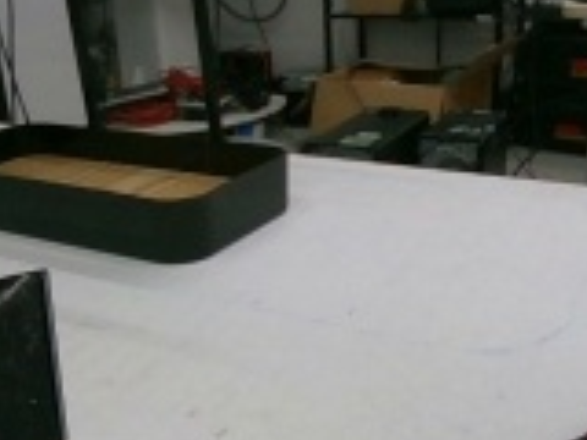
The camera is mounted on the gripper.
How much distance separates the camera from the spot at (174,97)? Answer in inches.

119.2 in

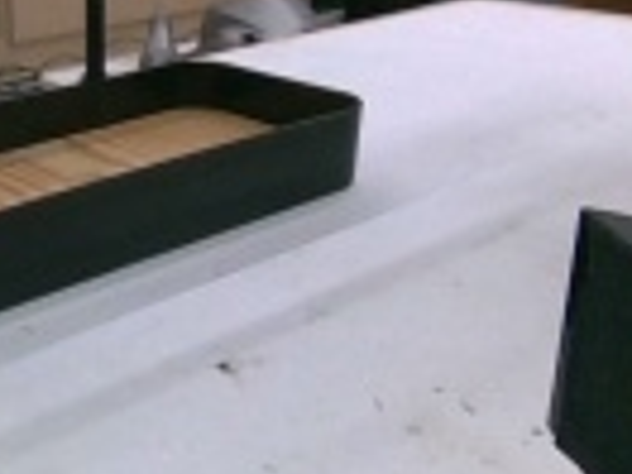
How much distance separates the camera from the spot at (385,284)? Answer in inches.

12.6 in

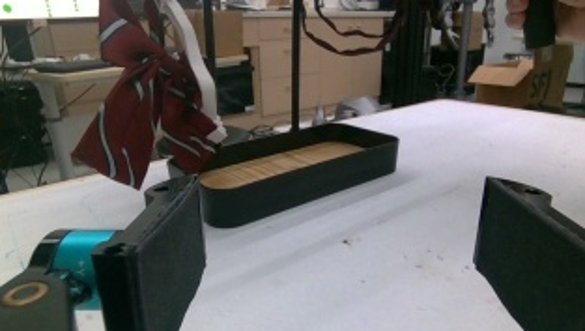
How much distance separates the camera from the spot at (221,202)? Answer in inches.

11.0 in

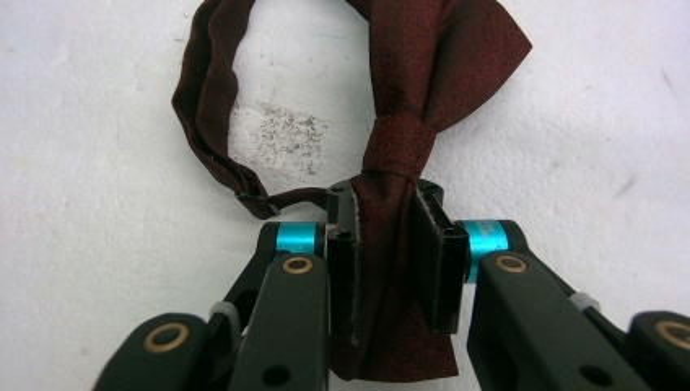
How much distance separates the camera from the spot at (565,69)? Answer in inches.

4.8 in

